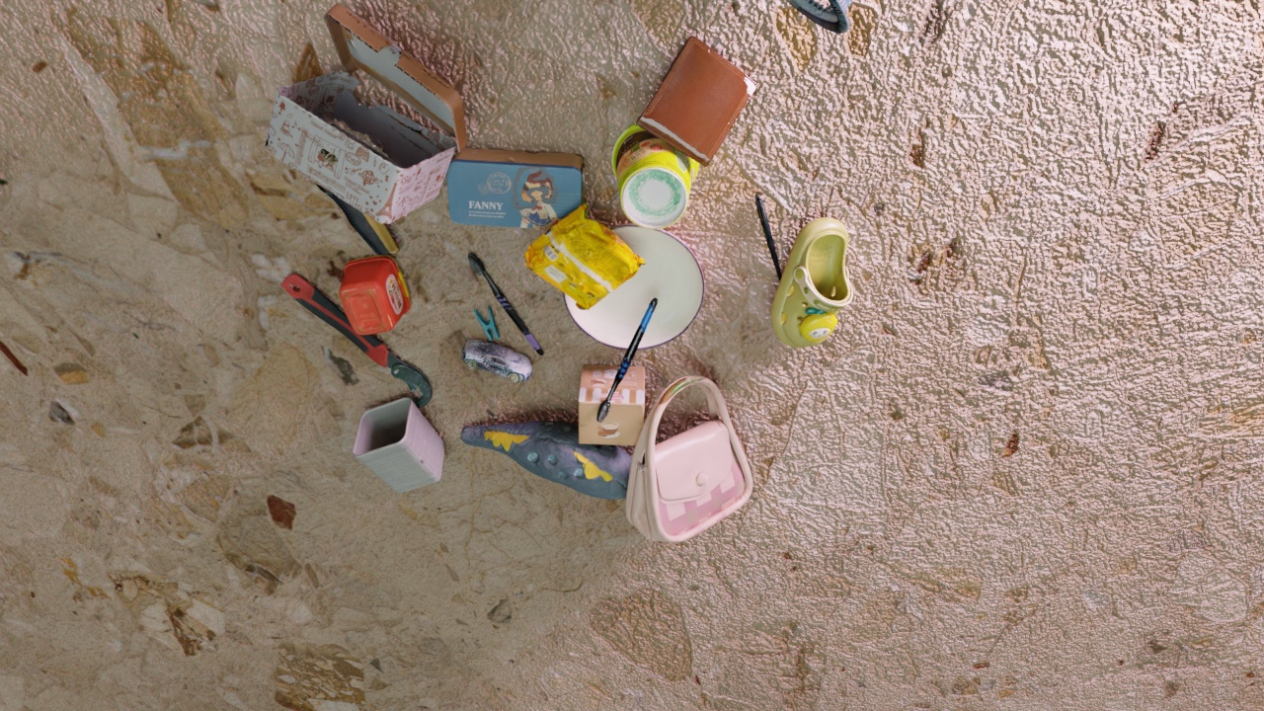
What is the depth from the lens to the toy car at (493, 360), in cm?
129.8
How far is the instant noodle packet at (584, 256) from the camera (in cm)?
115.0
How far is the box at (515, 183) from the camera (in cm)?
114.7
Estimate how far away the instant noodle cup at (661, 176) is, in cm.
110.1
